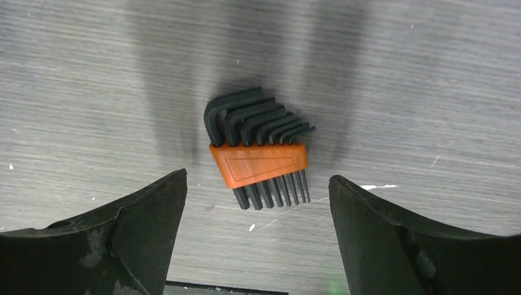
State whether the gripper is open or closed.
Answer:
It is open.
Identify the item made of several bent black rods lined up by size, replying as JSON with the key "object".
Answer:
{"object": "hex key set"}
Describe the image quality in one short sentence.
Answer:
The image is fairly low in resolution and slightly soft.
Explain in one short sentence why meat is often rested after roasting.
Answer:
Resting lets the juices settle so that less liquid runs out when the meat is cut.
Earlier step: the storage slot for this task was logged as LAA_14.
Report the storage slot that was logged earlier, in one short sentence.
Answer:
The storage slot was logged as LAA_14.
